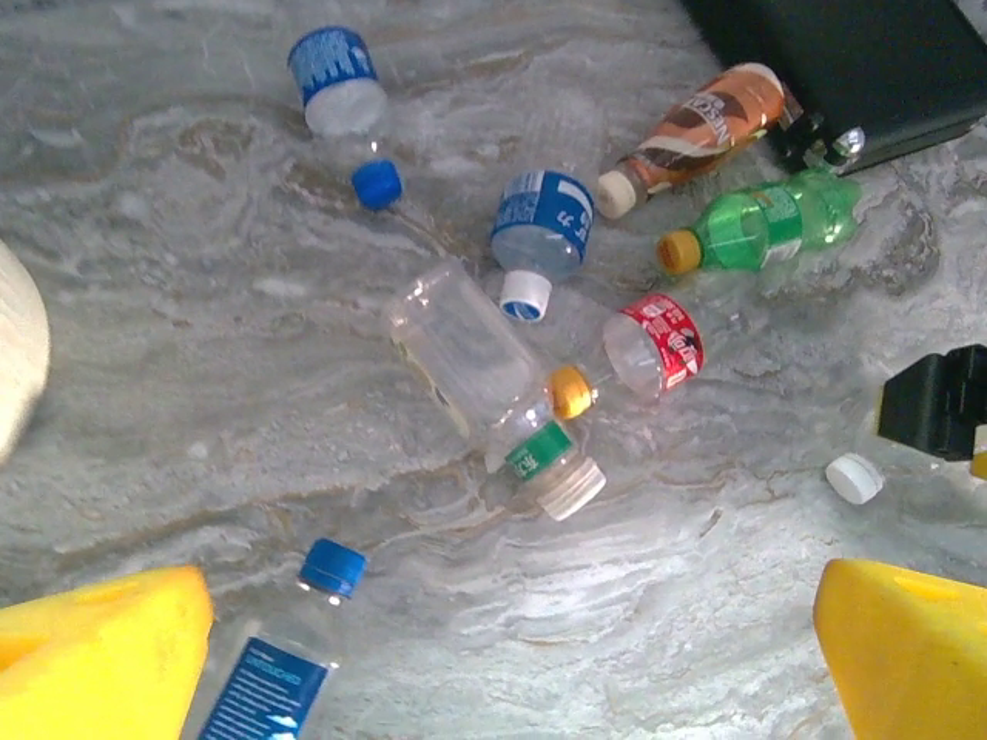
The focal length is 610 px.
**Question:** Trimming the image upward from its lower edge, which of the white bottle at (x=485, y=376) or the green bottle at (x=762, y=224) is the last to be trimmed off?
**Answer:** the green bottle

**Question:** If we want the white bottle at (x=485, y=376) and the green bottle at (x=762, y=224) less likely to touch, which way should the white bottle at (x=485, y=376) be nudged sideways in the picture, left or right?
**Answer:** left

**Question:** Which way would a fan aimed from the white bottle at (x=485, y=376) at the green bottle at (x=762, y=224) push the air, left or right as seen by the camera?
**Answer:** right

